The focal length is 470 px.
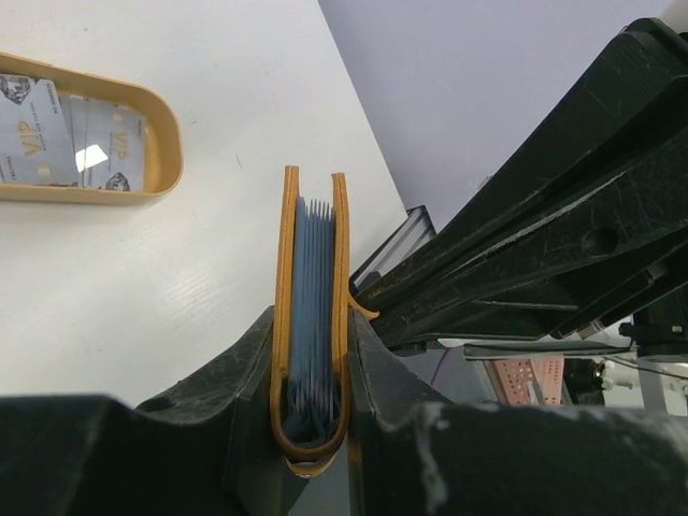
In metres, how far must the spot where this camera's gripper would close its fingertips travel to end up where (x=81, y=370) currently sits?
0.320

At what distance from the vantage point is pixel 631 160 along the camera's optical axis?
0.134 m

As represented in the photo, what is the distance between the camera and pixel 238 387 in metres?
0.081

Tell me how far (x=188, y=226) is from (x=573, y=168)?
1.347ft

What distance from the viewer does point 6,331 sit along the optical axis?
0.343 m

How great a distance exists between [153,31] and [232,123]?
12.2 centimetres

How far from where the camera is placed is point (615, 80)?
0.437ft

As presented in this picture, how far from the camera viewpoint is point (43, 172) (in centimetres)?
35.9

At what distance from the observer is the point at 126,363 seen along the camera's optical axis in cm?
40.8

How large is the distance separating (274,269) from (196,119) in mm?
190

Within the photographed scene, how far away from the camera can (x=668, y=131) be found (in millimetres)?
131

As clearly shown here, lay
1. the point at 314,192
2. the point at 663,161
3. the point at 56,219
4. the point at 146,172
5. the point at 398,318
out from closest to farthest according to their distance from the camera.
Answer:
1. the point at 663,161
2. the point at 398,318
3. the point at 56,219
4. the point at 146,172
5. the point at 314,192

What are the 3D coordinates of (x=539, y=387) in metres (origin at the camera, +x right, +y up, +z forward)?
(0.421, -0.280, 1.005)

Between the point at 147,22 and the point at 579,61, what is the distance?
54.7cm

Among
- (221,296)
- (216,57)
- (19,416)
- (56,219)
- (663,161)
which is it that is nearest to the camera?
(19,416)

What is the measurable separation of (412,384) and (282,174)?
0.541 meters

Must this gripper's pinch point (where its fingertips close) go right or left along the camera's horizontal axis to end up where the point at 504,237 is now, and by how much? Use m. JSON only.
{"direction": "right", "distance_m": 0.058}

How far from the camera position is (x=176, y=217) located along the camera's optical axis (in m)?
0.470

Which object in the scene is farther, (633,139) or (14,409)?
(633,139)

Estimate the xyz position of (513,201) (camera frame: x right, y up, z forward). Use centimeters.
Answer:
(5.4, 1.8, 14.9)

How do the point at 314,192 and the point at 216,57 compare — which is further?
the point at 314,192

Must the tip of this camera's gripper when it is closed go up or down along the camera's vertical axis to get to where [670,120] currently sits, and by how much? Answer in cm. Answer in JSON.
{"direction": "up", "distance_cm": 5.7}

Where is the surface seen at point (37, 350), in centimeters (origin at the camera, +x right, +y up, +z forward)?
(-24.0, -7.3, 35.6)

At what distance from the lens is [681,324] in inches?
16.89

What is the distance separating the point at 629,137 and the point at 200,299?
42.0cm

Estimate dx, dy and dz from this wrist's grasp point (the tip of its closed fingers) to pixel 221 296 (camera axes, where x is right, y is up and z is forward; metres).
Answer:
(-0.124, -0.023, 0.349)

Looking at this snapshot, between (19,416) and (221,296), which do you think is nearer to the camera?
(19,416)
